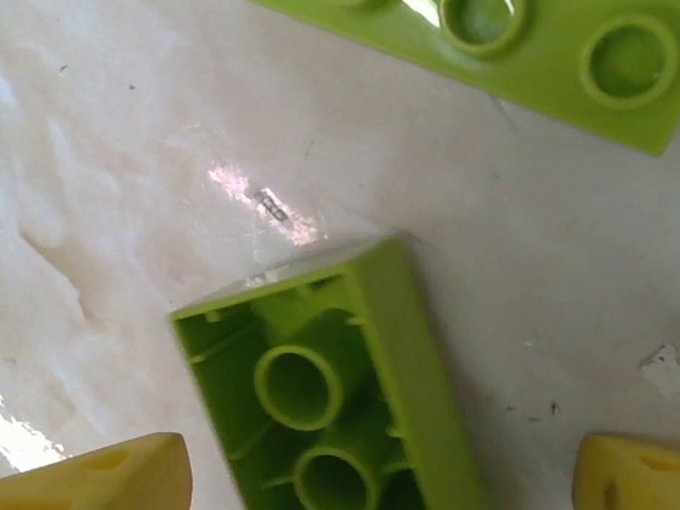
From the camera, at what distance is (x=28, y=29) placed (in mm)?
113

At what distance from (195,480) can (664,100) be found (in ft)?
0.378

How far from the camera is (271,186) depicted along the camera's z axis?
100 mm

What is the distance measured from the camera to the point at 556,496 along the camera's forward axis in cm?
9.3

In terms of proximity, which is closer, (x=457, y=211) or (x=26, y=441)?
(x=457, y=211)

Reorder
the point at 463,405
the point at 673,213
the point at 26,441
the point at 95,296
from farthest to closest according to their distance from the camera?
1. the point at 26,441
2. the point at 95,296
3. the point at 463,405
4. the point at 673,213

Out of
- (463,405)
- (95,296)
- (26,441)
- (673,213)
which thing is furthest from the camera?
(26,441)

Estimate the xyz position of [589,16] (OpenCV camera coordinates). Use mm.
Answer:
(26, -25, 56)

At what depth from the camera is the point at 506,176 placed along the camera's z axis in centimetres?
8.4

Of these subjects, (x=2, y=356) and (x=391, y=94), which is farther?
(x=2, y=356)

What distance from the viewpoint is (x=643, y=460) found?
2.99 inches

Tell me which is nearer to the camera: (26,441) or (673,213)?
(673,213)

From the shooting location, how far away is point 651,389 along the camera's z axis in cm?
8.2

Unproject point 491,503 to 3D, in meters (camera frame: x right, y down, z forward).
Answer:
(0.027, 0.044, 0.098)

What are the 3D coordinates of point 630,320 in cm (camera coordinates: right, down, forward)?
(4.3, 1.0, 8.1)

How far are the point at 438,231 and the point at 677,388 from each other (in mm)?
43

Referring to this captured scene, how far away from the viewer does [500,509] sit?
0.098 metres

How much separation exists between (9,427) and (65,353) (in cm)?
3.2

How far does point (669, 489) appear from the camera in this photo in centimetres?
6.8

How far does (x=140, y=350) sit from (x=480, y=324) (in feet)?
0.237

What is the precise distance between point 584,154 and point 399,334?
37 millimetres

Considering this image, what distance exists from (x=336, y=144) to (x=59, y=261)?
2.76 inches

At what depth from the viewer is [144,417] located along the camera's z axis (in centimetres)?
12.7
